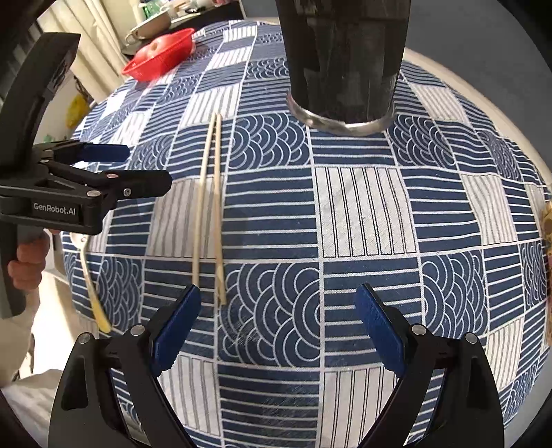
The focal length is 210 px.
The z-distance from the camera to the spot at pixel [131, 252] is 7 inches.
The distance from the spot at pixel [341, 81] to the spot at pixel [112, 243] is 10 inches.
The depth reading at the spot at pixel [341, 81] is 5 inches.
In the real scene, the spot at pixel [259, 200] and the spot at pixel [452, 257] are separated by 6 inches, point to point.
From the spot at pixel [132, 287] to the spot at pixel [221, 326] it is 4 inches.
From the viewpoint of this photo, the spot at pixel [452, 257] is 5 inches away.
